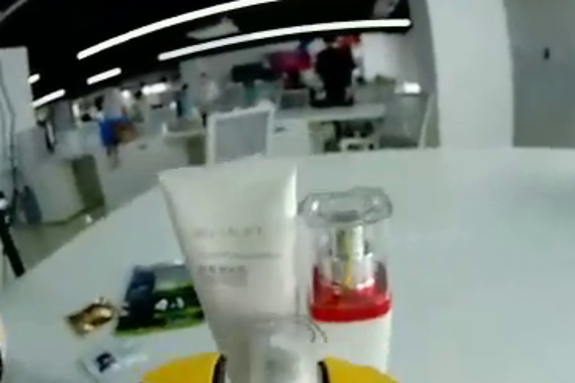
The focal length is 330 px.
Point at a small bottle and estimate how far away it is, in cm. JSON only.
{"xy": [347, 220], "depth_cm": 12.9}
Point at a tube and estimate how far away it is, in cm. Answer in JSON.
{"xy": [233, 210], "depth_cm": 13.6}
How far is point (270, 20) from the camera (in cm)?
347.8
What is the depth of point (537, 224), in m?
0.396
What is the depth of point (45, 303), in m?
0.383
